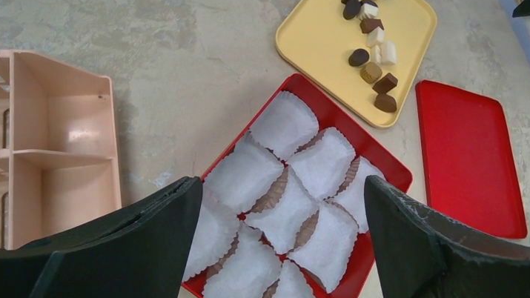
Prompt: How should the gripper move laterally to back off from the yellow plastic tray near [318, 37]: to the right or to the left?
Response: left

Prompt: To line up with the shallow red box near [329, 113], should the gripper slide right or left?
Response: right

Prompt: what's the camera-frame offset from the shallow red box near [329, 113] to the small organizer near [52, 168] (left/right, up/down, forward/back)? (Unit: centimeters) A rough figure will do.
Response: left: 26, down: 5, back: 12

